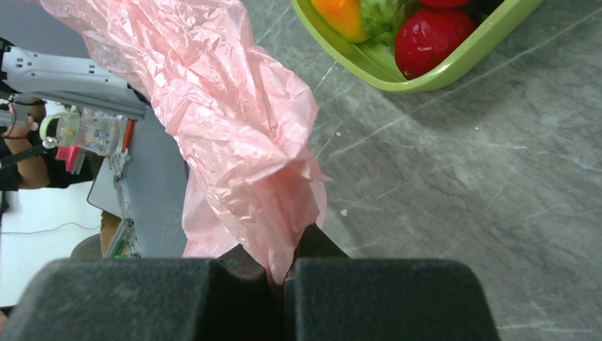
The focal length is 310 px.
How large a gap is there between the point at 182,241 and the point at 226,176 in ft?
2.167

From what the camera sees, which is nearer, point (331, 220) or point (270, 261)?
point (270, 261)

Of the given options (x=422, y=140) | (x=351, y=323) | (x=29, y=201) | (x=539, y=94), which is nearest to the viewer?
(x=351, y=323)

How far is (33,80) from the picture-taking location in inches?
20.20

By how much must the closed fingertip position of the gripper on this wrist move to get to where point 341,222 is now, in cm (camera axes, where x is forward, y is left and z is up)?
(25.3, -5.1, -5.1)

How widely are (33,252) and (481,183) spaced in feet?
10.080

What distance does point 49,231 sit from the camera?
2.443 meters

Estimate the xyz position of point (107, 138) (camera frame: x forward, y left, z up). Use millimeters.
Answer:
(1004, 654, 101)

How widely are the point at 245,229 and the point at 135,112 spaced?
0.969 meters

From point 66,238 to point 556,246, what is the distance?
3.112 meters

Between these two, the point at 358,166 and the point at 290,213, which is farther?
the point at 358,166

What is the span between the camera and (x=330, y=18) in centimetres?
38.3

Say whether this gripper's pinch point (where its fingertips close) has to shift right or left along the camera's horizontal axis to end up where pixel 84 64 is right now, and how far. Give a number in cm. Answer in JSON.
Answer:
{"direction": "left", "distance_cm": 38.3}

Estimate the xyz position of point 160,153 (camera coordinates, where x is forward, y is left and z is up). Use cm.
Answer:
(81.0, 38.7, 4.0)

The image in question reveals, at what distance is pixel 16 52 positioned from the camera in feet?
1.656

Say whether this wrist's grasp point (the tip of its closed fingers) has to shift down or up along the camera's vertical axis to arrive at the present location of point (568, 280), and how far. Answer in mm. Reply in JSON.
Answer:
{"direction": "down", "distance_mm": 71}

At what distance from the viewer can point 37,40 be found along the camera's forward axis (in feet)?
2.276

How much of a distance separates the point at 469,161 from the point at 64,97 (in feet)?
2.491

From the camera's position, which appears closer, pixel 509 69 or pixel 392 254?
pixel 509 69

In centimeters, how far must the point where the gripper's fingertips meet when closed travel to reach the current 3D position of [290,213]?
5.4

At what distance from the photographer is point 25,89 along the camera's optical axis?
524mm

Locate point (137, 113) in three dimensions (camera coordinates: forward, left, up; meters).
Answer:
(0.908, 0.502, 0.165)

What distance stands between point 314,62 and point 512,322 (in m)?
0.398

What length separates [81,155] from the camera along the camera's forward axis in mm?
1373

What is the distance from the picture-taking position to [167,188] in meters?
0.751

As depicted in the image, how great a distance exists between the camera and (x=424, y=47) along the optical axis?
0.278 m

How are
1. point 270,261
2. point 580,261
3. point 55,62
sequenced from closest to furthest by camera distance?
point 270,261
point 580,261
point 55,62
